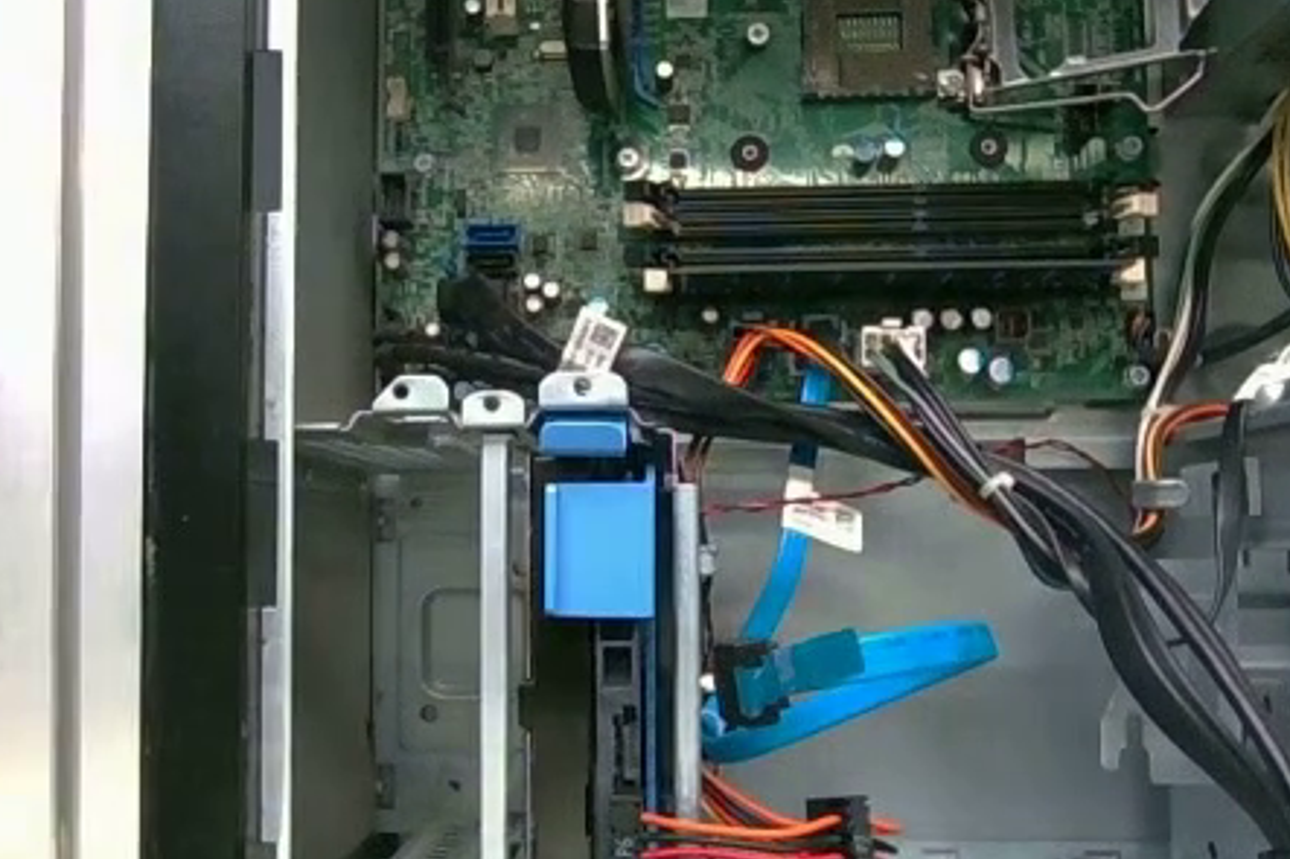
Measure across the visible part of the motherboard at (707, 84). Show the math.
Physical span ~ 23.8 cm
Endpoints: (381, 79), (1153, 93)
Span in pixels = sqrt((1153 - 381)**2 + (93 - 79)**2) = 772 px
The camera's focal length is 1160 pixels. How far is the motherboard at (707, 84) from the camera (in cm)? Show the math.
Distance = focal length * physical span / span in pixels = 1160 * 23.8 / 772 = 35.8 cm
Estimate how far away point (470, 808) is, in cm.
37.7
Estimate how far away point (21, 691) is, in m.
0.40
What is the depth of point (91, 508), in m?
0.40
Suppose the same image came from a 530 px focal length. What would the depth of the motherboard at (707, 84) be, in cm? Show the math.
Distance = focal length * physical span / span in pixels = 530 * 23.8 / 772 = 16.3 cm
